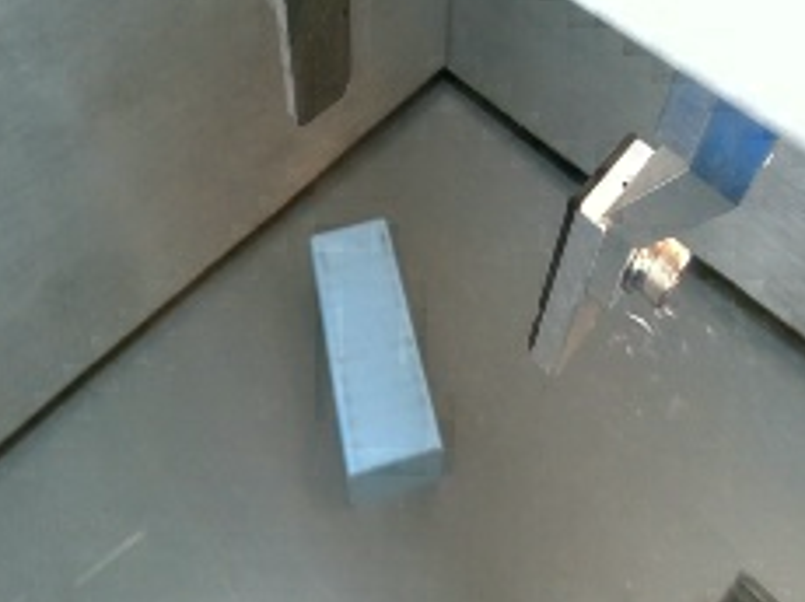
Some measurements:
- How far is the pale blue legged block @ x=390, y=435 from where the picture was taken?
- Somewhere near 8.9 inches.
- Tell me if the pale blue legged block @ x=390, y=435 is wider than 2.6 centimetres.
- Yes
